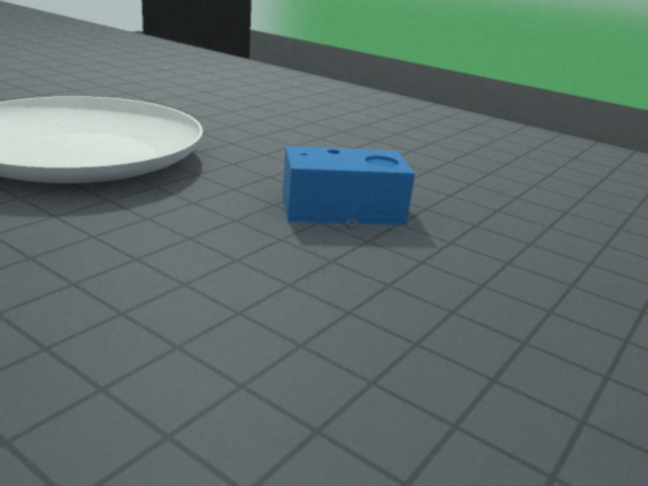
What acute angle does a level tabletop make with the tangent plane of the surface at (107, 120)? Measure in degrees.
24 degrees
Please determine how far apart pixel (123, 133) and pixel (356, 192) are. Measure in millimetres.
308 millimeters
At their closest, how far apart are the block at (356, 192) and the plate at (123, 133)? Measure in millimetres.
92 millimeters
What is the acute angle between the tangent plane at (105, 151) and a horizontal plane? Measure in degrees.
0 degrees
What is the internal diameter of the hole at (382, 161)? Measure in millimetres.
30 millimeters
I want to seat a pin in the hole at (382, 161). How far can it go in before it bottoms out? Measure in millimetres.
3 millimeters
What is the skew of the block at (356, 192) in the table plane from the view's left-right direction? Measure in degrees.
8 degrees
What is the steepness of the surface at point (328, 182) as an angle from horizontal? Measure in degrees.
90 degrees
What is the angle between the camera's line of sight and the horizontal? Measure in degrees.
26 degrees
